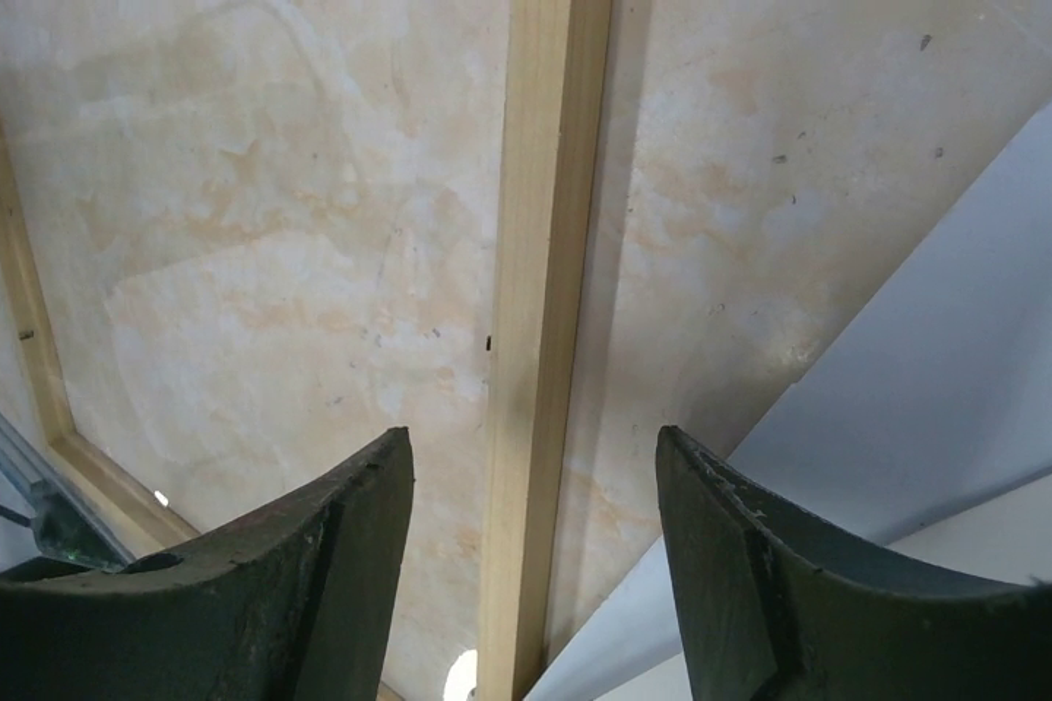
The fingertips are 2.2 cm off the table.
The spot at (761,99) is 0.0 cm above the table.
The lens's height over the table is 12.9 cm.
